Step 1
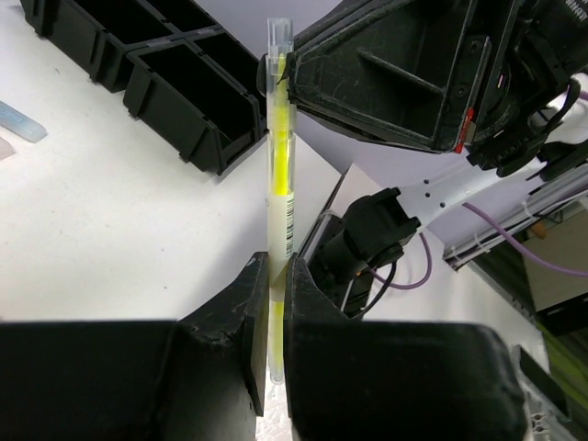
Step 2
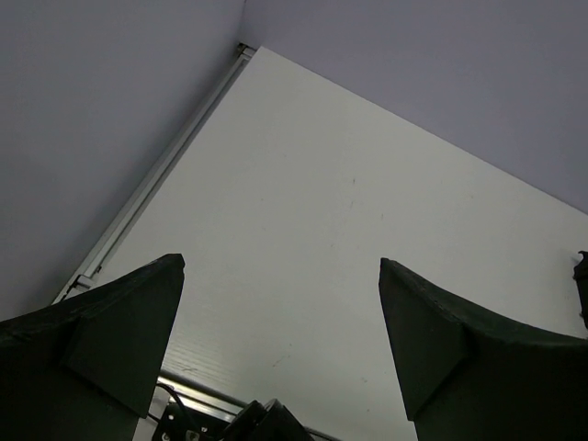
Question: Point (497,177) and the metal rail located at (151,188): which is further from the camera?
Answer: point (497,177)

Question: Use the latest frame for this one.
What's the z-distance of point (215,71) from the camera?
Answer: approx. 74.8 cm

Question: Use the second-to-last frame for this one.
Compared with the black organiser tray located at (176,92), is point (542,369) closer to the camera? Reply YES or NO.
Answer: NO

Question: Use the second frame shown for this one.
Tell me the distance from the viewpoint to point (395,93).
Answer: approx. 82.2 cm

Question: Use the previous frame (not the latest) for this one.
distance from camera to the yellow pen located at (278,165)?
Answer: approx. 12.2 cm

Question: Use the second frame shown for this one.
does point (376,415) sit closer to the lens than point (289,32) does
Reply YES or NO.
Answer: YES

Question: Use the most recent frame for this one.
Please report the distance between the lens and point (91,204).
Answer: approx. 46.9 cm

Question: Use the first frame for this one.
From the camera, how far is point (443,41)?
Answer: approx. 15.1 cm

